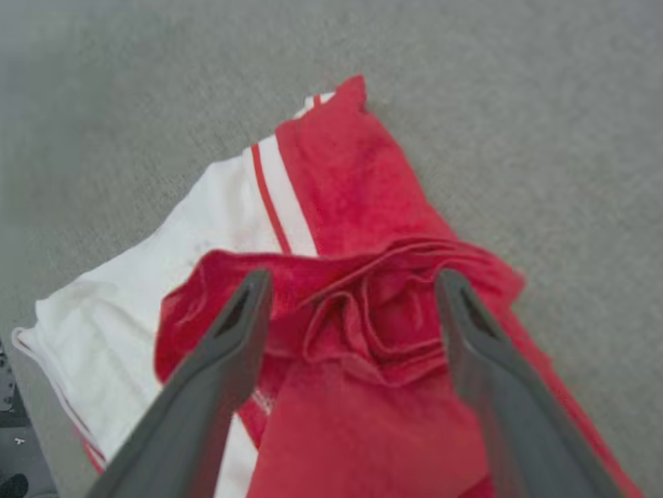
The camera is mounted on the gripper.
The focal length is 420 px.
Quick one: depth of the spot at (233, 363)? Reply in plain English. The camera depth at the spot at (233, 363) is 8.1 cm.
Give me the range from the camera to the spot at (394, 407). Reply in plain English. In this image, the depth of the spot at (394, 407) is roughly 14.6 cm.
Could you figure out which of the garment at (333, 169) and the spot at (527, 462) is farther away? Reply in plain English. In terms of distance to the camera, between the garment at (333, 169) and the spot at (527, 462) the larger belongs to the garment at (333, 169).
